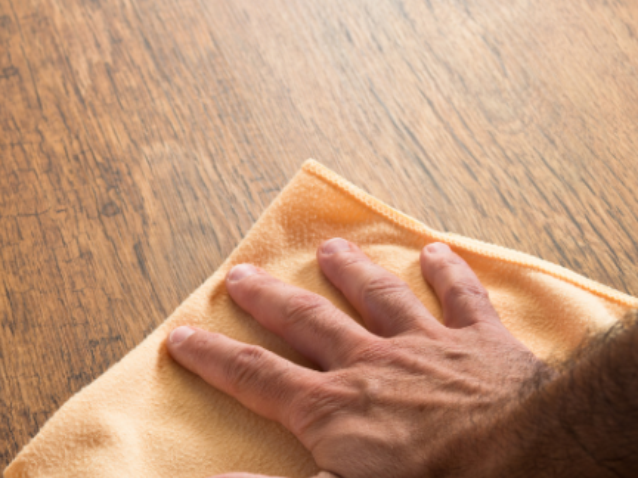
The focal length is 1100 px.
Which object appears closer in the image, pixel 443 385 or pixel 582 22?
pixel 443 385

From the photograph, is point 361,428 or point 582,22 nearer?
point 361,428

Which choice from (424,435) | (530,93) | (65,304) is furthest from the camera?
(530,93)

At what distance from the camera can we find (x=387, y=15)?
1.06 metres

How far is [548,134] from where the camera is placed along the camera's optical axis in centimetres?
96

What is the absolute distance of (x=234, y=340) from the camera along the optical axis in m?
0.79

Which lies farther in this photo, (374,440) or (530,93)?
(530,93)

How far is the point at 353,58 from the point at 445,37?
9 cm

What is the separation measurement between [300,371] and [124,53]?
415 mm

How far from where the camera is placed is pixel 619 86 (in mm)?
998

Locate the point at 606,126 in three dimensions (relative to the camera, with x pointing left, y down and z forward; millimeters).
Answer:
(-239, -95, 969)

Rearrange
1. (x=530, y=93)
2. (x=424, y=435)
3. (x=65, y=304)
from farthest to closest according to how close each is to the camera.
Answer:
(x=530, y=93)
(x=65, y=304)
(x=424, y=435)

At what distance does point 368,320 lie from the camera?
2.62 feet

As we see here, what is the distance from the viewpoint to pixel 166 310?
841 millimetres

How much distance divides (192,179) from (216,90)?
0.35 ft

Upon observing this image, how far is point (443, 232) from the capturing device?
0.87m

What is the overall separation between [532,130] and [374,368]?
324 mm

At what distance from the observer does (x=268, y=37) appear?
40.8 inches

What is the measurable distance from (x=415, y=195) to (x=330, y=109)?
120 mm

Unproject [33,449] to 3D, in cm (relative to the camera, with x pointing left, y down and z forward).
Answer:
(19, 14, 73)

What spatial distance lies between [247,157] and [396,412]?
32cm

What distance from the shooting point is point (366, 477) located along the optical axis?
684 millimetres

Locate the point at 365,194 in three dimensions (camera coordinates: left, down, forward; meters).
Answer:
(-0.03, -0.03, 0.87)
